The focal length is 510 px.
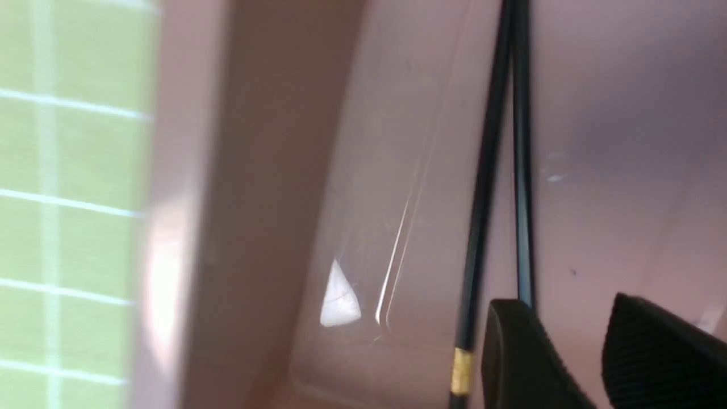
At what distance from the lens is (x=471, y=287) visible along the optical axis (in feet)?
0.711

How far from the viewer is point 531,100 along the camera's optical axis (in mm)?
201

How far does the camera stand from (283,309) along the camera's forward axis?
203 millimetres

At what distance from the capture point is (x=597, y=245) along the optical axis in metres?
0.212

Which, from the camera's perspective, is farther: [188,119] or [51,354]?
[51,354]

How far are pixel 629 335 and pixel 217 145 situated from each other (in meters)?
0.102

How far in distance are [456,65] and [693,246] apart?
0.122 meters

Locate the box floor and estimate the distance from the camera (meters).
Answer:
(369,170), 0.210 meters

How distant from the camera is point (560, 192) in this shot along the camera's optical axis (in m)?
0.208

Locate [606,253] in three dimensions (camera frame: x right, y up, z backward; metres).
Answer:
(0.099, -0.018, -0.213)

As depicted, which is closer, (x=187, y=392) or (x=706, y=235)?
(x=187, y=392)

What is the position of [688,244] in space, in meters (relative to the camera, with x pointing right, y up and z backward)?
(0.132, -0.014, -0.211)

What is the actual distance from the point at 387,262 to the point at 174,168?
0.363 ft

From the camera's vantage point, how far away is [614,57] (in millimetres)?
196

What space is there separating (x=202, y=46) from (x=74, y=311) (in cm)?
17.2

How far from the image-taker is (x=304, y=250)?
20.6 centimetres

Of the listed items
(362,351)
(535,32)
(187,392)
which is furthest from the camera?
(362,351)

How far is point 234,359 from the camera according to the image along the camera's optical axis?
0.567 ft
